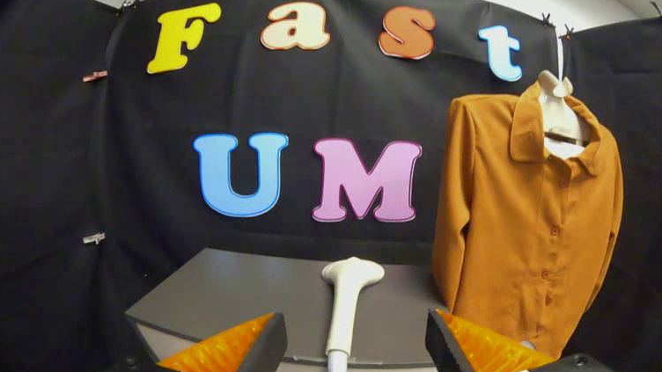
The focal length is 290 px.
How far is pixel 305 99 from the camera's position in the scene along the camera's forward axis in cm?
91.6

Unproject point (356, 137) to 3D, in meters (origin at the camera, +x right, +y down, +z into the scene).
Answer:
(0.082, -0.187, 0.951)

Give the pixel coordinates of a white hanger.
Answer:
(561, 108)

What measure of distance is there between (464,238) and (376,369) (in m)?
0.27

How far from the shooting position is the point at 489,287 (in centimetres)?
40.6

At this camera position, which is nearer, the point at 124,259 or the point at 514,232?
the point at 514,232

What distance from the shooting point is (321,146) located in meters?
0.95

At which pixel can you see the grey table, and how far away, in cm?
(230,293), 46.6 cm

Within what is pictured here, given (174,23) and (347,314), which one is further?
(174,23)

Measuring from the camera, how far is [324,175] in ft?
3.18

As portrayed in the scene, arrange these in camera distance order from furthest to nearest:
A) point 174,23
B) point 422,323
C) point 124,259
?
point 124,259, point 174,23, point 422,323

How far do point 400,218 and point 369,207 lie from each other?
0.12m

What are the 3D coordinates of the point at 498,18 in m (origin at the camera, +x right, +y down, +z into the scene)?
(0.683, -0.845, 0.868)

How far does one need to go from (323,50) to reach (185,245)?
3.096ft

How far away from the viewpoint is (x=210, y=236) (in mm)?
976

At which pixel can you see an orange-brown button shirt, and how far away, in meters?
(531, 222), 0.404 meters

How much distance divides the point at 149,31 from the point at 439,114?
3.947ft

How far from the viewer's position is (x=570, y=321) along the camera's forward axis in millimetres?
385

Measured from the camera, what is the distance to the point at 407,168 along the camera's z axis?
97.7 cm

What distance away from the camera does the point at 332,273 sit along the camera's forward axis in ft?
1.66
